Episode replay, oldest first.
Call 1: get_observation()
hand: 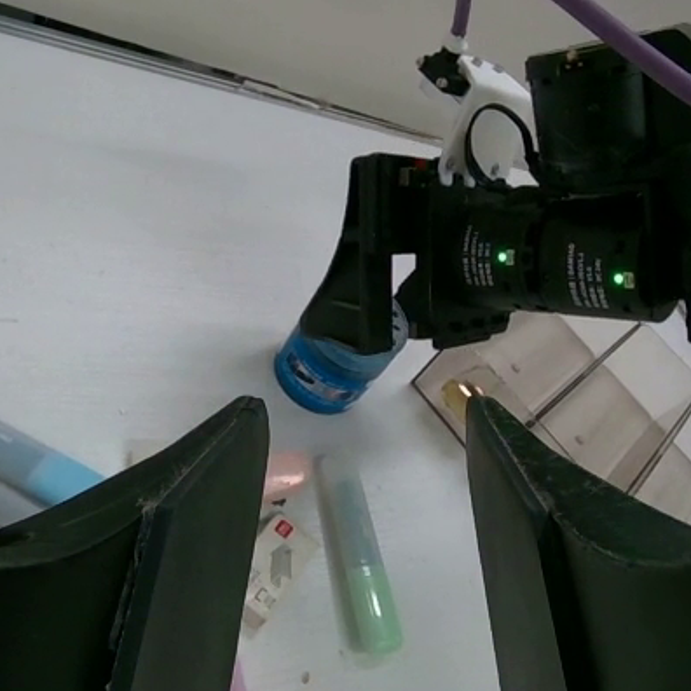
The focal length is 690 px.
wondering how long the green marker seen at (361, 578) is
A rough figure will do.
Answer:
0.12 m
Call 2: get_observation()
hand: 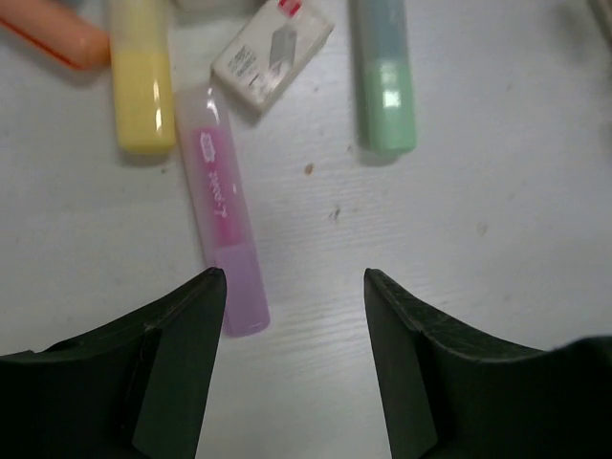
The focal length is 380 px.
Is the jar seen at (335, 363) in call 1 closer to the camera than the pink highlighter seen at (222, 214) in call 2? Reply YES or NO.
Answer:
NO
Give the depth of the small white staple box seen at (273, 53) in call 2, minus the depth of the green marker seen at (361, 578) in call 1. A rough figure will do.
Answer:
-0.22 m
